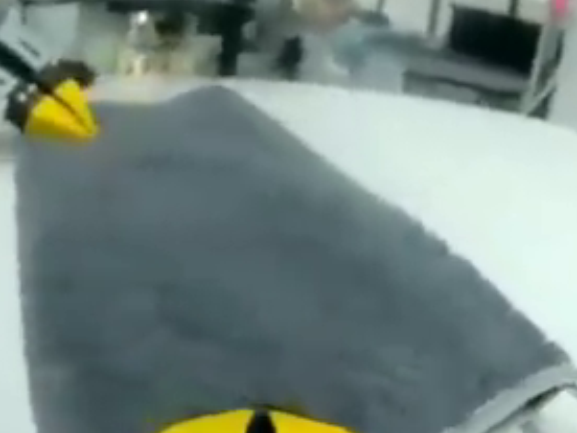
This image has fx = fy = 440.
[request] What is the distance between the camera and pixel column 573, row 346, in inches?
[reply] around 7.5 inches
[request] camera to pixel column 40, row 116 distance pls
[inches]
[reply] around 9.9 inches
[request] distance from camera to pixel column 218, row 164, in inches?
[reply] around 10.9 inches
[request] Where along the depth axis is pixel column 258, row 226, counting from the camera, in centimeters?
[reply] around 22.0 centimeters
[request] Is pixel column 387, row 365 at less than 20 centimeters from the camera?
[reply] yep
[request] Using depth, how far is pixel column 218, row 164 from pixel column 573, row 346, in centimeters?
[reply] around 23.5 centimeters
